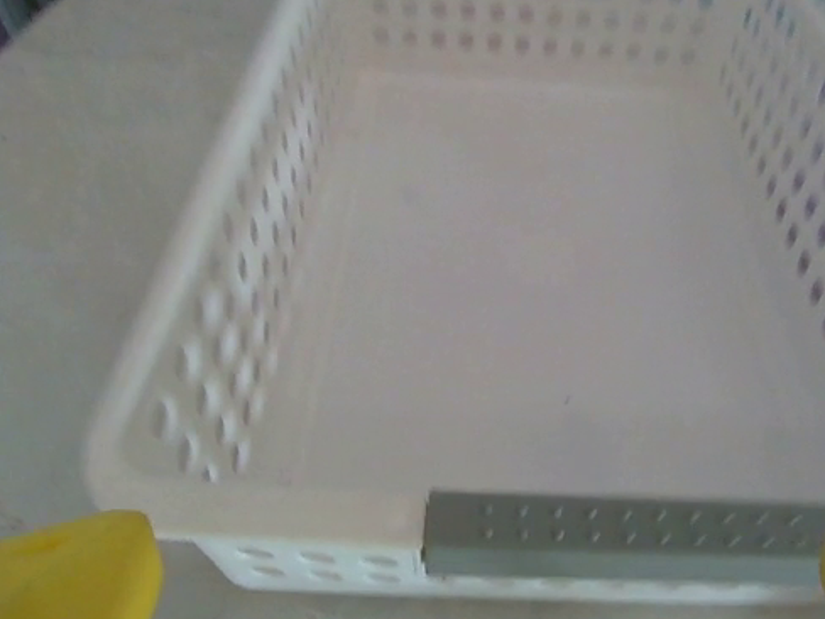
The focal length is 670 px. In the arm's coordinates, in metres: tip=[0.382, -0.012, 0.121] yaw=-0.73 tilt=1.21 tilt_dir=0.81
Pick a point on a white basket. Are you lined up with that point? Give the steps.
White basket: pixel (622, 242)
Spot straight below the gripper: below the picture
Error right in the picture ~ 0.065 m
Error up in the picture ~ 0.170 m
Picture right, in the arm's axes = (cos(yaw), sin(yaw)) = (cos(-0.73), sin(-0.73)) = (0.745, -0.667)
Picture up, in the arm's axes = (-sin(yaw), cos(yaw)) = (0.667, 0.745)
Move = error right * picture right + error up * picture up = 0.065 * (0.745, -0.667) + 0.170 * (0.667, 0.745) = (0.162, 0.083) m
Target = tip + move = (0.382, -0.012) + (0.162, 0.083) = (0.544, 0.071) m
Length of the move = sqrt(0.162**2 + 0.083**2) = 0.182 m
Lined up (within 0.02 m)? 0.182 >= 0.02, so no
